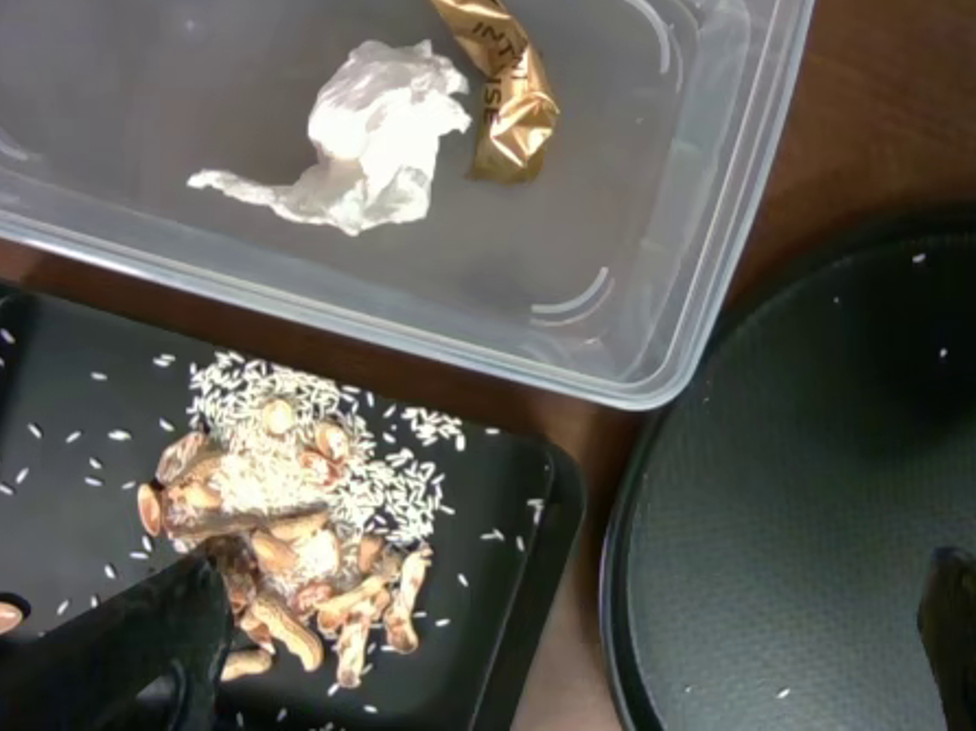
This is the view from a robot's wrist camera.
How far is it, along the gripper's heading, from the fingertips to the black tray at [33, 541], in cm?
Around 16.5 centimeters
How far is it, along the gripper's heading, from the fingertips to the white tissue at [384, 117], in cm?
Around 19.9 centimeters
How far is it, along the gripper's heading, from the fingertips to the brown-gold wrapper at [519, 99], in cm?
Around 22.7 centimeters
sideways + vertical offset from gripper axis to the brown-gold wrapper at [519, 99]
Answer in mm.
25 millimeters left and 33 millimeters up
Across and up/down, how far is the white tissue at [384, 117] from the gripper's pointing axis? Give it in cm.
7.2 centimeters left and 3.1 centimeters up
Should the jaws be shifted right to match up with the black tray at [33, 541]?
No
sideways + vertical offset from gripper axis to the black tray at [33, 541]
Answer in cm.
23.9 centimeters left and 14.3 centimeters down
